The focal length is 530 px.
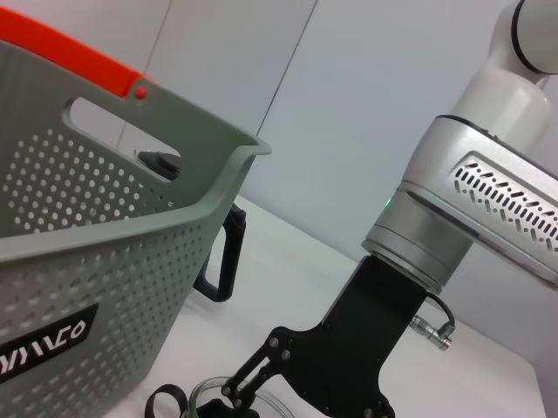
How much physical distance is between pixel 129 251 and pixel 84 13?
13.64 inches

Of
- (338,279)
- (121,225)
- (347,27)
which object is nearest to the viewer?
(121,225)

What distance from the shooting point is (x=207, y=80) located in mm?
743

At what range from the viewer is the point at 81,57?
416 millimetres

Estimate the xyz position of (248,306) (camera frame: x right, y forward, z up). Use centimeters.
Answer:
(-2.7, 57.5, -10.2)

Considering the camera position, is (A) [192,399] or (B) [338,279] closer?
(A) [192,399]

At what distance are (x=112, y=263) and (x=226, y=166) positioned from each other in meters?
0.093

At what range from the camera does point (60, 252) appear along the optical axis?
0.635ft

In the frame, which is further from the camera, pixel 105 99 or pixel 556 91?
pixel 556 91

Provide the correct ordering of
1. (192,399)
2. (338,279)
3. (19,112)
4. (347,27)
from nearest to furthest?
(192,399) < (19,112) < (338,279) < (347,27)

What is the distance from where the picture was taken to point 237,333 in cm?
51.1

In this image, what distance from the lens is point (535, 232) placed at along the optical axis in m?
0.307

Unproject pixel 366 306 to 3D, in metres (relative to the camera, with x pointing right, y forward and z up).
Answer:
(0.061, 0.348, -0.061)

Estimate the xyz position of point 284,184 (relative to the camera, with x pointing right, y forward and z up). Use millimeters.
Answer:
(21, 974, 52)

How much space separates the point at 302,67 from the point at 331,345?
685 mm

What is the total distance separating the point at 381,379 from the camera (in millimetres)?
556

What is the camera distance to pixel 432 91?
862 millimetres

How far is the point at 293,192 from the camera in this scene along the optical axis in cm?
96.9

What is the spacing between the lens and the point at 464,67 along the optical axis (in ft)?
2.757

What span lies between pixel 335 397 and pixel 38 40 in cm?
34.6

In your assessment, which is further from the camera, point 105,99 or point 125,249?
point 105,99

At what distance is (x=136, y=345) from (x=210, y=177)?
5.16 inches

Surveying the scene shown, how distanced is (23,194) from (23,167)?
0.022m
